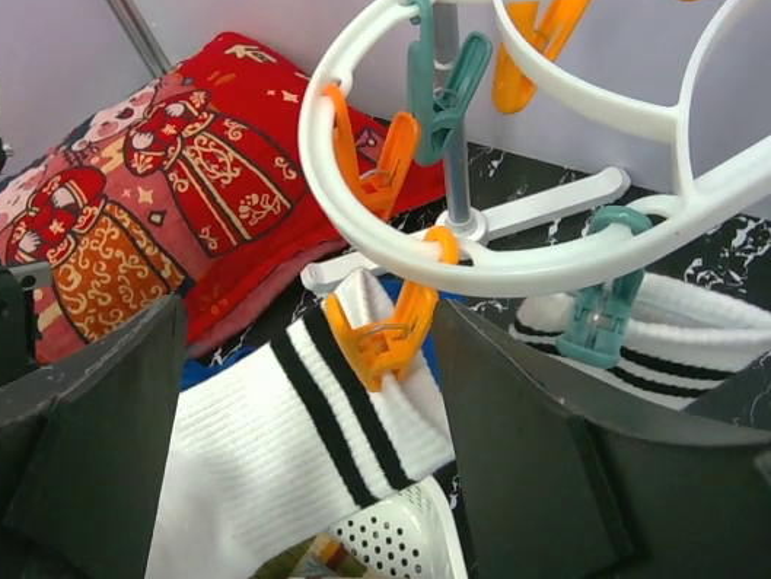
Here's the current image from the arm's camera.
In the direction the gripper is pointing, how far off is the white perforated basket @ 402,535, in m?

Approximately 0.035 meters

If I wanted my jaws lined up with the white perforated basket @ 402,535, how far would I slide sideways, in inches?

3.2 inches right

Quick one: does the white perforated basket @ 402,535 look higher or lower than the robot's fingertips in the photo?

Lower

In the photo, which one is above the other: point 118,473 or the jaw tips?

The jaw tips

